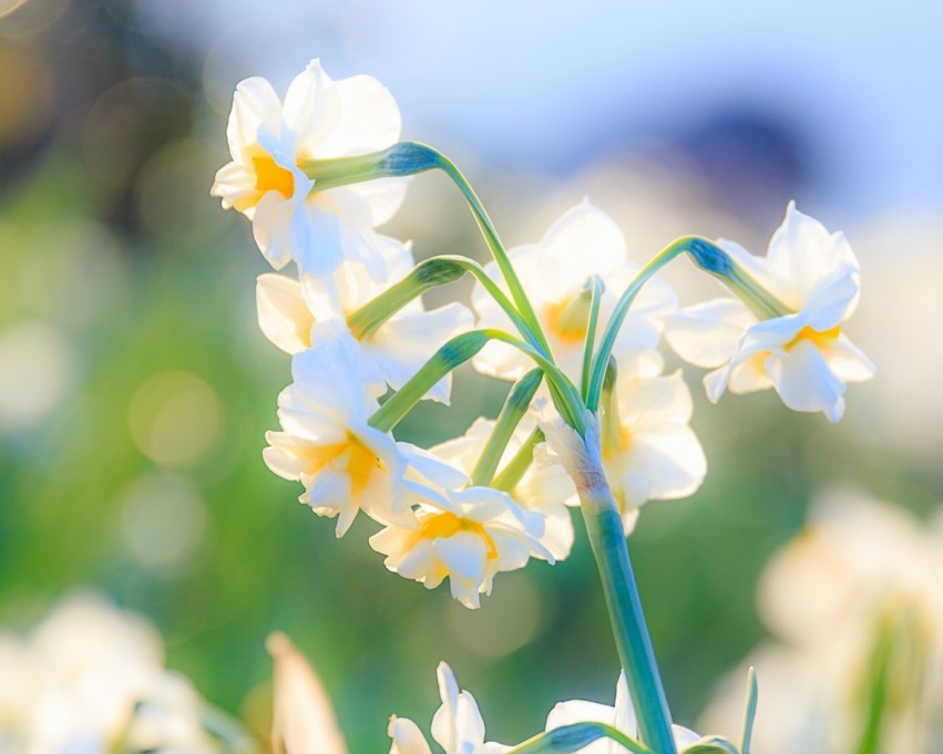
So how far away from us is the white narcissus flower @ (299,142) in this picture?
Answer:
approx. 27.5 centimetres
So how far away from us is the daffodil flower @ (791,336) in this picture?
Answer:
approx. 27.3 centimetres
So how far away from us is the flower cluster @ (510,334) in this picture?
Answer:
approx. 25.6 centimetres
So how far away from us is the spot at (595,359) in this picture?
Answer:
approx. 25.4 centimetres
So how far away from us is the green flower stem @ (419,164) in this picture?
Answer:
approx. 27.3 centimetres
So how far away from us is the spot at (616,411) in this picture?
Answer:
approx. 28.3 centimetres
camera to the spot at (265,131) distance pls
Answer:
approx. 26.6 centimetres
The spot at (313,396) is less than 13 centimetres from camera, true?
Answer:
no
